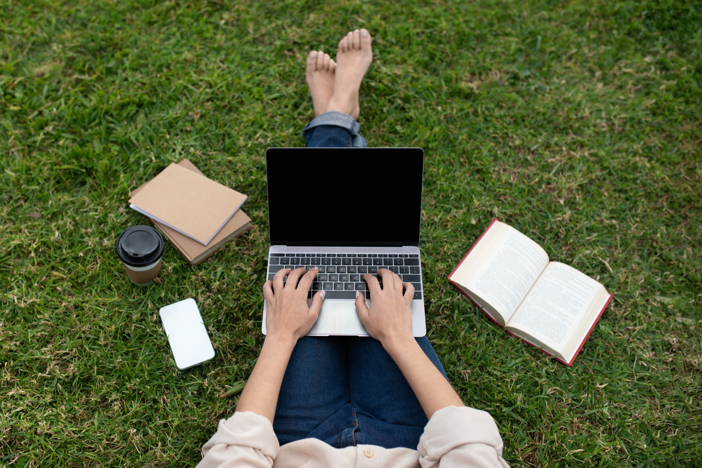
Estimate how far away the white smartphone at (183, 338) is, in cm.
206.8
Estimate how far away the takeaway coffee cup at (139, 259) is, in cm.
188.4
